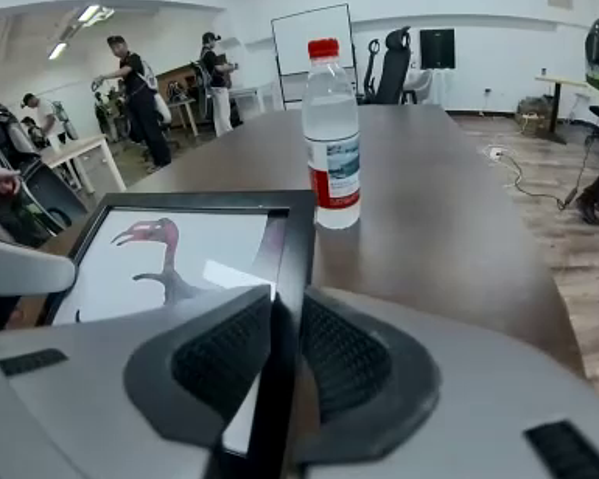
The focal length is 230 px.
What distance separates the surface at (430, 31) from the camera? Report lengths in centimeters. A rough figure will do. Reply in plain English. The estimated depth of the surface at (430, 31) from the camera is 185 centimeters.
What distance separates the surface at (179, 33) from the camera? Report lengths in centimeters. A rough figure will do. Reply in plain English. The estimated depth of the surface at (179, 33) from the camera is 285 centimeters.
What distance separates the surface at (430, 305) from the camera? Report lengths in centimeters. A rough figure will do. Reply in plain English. The estimated depth of the surface at (430, 305) from the camera is 21 centimeters.
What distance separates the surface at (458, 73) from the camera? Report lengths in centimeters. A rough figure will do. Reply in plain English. The estimated depth of the surface at (458, 73) from the camera is 233 centimeters.
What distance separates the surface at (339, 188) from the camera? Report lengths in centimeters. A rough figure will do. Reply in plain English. The estimated depth of the surface at (339, 188) from the camera is 26 centimeters.
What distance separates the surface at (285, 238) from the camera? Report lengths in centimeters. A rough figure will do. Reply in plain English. The estimated depth of the surface at (285, 238) from the camera is 13 centimeters.
